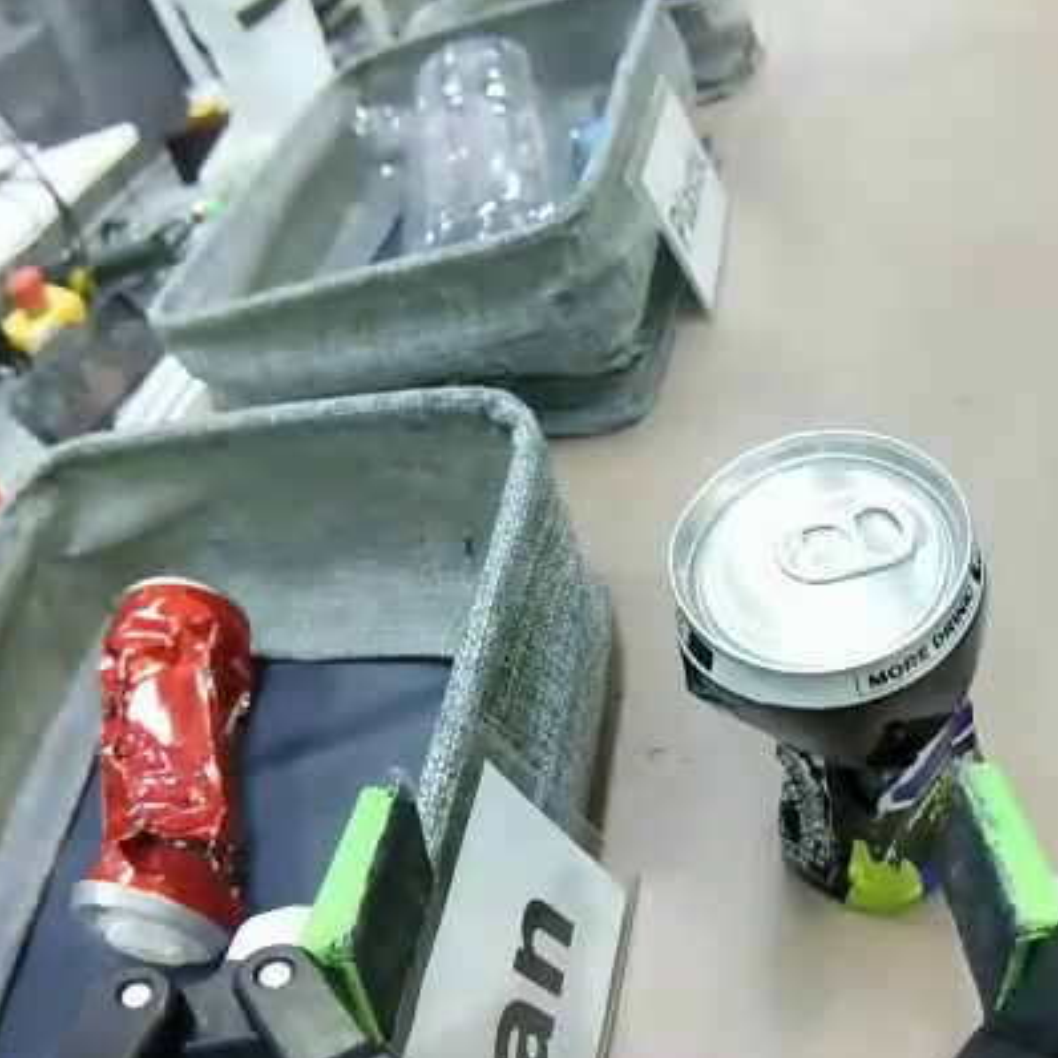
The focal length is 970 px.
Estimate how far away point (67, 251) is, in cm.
93.5
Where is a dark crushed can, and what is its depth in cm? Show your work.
Position in the image: (828, 562)
Endpoints: (687, 671), (974, 671)
Size in the image = 974 - 687 = 287 px
Actual size ≈ 5.1 cm
Distance = focal length · actual size / size in the image = 970 · 5.1 / 287 = 17.2 cm
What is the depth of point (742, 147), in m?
0.572
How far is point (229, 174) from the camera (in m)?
0.888
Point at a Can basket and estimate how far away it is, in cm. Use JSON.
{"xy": [378, 527], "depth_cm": 33.3}
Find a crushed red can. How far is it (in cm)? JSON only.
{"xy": [160, 894], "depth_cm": 22.9}
